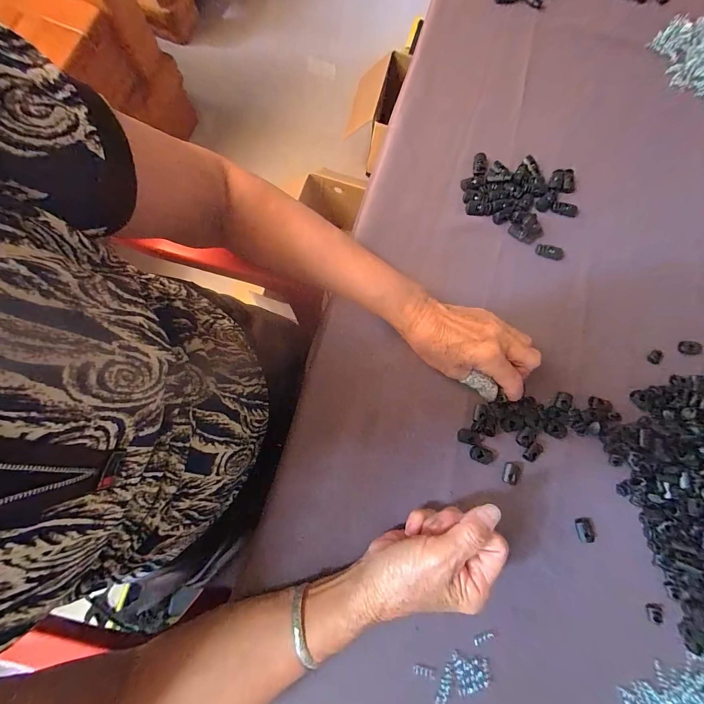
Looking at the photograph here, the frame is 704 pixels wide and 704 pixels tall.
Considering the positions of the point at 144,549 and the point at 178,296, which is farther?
the point at 178,296

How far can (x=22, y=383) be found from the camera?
16.0 cm

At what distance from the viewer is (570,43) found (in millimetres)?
462

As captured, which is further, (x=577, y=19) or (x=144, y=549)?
(x=577, y=19)

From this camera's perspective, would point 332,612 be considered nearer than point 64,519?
No

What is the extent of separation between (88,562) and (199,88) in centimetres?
137.8

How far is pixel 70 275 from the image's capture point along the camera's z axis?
7.24 inches

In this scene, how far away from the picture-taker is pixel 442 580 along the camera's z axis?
23.0 cm

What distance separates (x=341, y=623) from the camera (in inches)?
9.46

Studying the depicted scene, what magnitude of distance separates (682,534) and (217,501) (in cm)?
46.1

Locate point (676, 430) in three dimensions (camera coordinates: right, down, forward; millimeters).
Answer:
(340, 82, 336)

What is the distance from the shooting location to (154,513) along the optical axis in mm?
260

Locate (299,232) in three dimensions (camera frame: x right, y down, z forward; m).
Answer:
(-0.048, -0.109, 0.292)

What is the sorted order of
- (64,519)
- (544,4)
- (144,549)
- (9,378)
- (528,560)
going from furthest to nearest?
(544,4) → (528,560) → (144,549) → (64,519) → (9,378)

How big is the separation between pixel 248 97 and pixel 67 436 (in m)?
1.310

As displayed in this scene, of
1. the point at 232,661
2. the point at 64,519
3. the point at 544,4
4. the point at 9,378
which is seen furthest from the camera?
the point at 544,4

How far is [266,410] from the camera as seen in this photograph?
1.229 ft

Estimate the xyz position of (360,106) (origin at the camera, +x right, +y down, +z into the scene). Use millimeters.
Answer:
(26, -747, 973)

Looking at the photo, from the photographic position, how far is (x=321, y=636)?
0.784 ft

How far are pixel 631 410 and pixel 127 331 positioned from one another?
0.480 m

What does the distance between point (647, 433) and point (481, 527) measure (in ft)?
0.765

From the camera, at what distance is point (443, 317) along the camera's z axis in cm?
30.0

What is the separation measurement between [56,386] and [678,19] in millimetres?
852
